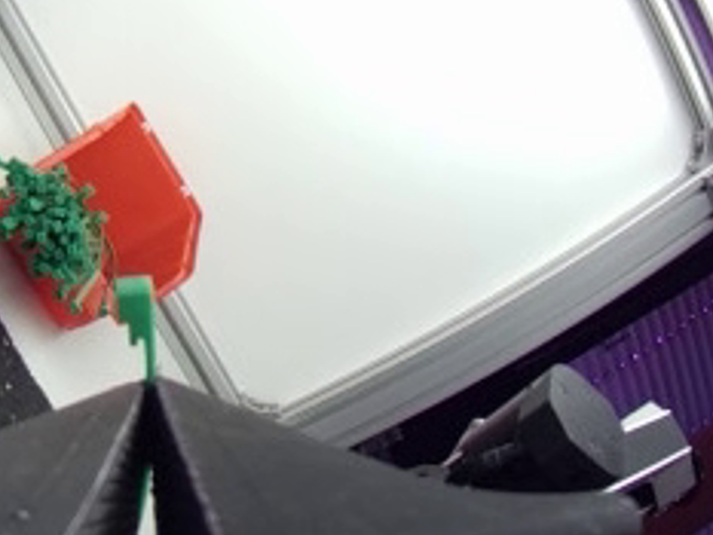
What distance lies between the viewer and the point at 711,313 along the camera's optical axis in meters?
2.86

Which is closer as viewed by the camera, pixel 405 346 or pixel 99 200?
pixel 99 200

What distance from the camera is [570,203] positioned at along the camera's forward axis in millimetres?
877

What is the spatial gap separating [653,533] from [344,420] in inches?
79.49

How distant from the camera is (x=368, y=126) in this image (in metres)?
0.83

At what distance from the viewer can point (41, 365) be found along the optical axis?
487mm

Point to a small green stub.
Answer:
[142,316]

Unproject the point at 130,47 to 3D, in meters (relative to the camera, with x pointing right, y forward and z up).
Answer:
(-0.265, 0.772, 0.267)

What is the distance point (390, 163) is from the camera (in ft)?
2.75

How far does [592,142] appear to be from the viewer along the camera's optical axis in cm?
86.2

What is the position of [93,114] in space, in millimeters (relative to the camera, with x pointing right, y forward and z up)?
(-315, 783, 187)

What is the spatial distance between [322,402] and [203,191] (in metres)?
0.30

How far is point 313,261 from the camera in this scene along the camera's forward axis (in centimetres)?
85.4

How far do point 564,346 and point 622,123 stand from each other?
197.8cm

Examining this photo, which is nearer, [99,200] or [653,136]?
[99,200]

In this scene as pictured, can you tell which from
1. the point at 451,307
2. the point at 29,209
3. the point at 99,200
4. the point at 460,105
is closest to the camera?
the point at 29,209

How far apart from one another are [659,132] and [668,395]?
2.43 metres

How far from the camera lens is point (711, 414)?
2.97 meters
